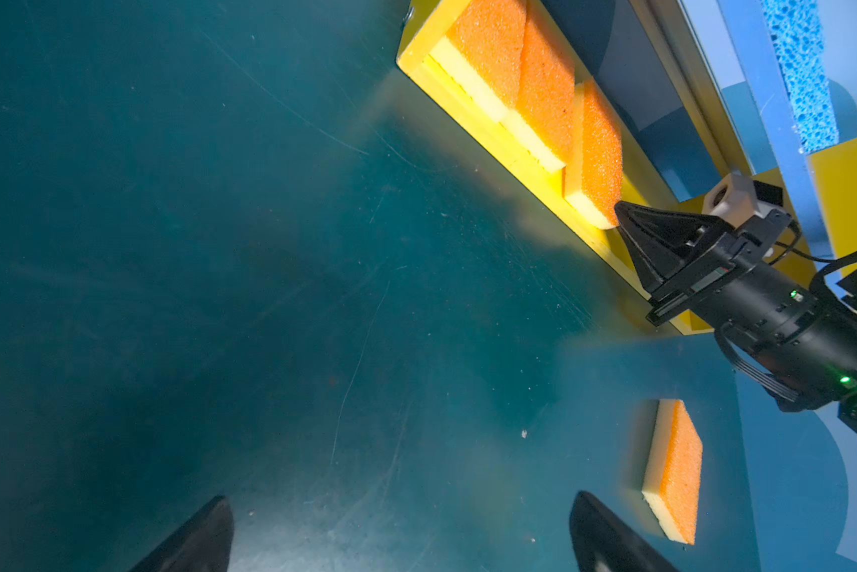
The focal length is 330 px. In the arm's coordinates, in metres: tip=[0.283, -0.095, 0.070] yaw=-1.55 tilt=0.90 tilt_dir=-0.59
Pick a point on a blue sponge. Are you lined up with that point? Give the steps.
Blue sponge: at (789, 5)
Where the gripper would land if lowered vertically: (313, 467)
Error right in the image ≈ 0.154 m
Error up in the image ≈ 0.189 m
Image right, in the arm's axes = (cos(yaw), sin(yaw)) = (cos(-1.55), sin(-1.55)) = (0.021, -1.000)
Image up, in the arm's axes = (-sin(yaw), cos(yaw)) = (1.000, 0.021)
Move = error right · image right + error up · image up = 0.154 · (0.021, -1.000) + 0.189 · (1.000, 0.021) = (0.192, -0.150) m
Target = tip + move = (0.283, -0.095) + (0.192, -0.150) = (0.475, -0.245) m
Length of the move = √(0.192² + (-0.150)²) = 0.244 m
Lined up (within 0.02 m)? 0.244 ≥ 0.02, so no
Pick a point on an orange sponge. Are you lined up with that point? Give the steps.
Orange sponge: at (593, 172)
Where the gripper would land if lowered vertically: (313, 467)
Error right in the image ≈ 0.223 m
Error up in the image ≈ 0.198 m
Image right, in the arm's axes = (cos(yaw), sin(yaw)) = (cos(-1.55), sin(-1.55)) = (0.021, -1.000)
Image up, in the arm's axes = (-sin(yaw), cos(yaw)) = (1.000, 0.021)
Move = error right · image right + error up · image up = 0.223 · (0.021, -1.000) + 0.198 · (1.000, 0.021) = (0.203, -0.219) m
Target = tip + move = (0.283, -0.095) + (0.203, -0.219) = (0.486, -0.314) m
Length of the move = √(0.203² + (-0.219)²) = 0.299 m
Lined up (within 0.02 m)? 0.299 ≥ 0.02, so no
